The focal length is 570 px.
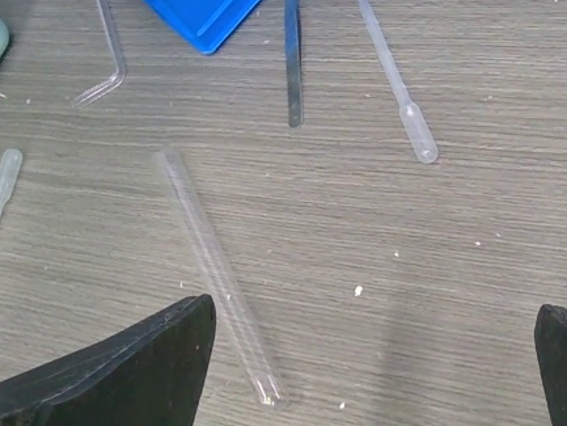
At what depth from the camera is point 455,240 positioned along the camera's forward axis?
0.297 metres

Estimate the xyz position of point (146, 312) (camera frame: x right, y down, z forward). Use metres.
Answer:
(-0.083, 0.062, 0.366)

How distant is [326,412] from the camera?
0.298 metres

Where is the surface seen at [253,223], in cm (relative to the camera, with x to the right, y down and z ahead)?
(-1.7, 0.7, 35.3)

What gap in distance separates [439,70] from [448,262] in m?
0.118

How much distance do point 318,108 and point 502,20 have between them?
4.80 inches

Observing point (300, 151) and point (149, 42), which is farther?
point (149, 42)

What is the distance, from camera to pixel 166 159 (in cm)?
39.6

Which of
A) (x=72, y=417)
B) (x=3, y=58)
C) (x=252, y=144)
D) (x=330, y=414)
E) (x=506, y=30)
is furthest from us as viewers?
(x=3, y=58)

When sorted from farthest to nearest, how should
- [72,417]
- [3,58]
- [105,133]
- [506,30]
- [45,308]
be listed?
[3,58] > [105,133] > [45,308] > [506,30] > [72,417]

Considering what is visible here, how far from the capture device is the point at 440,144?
31.8cm

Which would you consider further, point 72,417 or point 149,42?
point 149,42

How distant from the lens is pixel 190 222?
370 millimetres

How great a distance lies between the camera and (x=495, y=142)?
30.4cm

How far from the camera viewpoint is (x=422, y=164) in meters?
0.319

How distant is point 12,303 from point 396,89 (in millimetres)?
293

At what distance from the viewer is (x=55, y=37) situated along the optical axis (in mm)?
480

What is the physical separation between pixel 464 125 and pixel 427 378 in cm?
14.3

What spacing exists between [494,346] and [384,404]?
65 mm

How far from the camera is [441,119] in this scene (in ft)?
1.058

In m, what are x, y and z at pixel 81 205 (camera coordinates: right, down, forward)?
(-0.135, -0.004, 0.416)

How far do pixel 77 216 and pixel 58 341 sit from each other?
0.276 feet

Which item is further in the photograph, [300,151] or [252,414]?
[300,151]
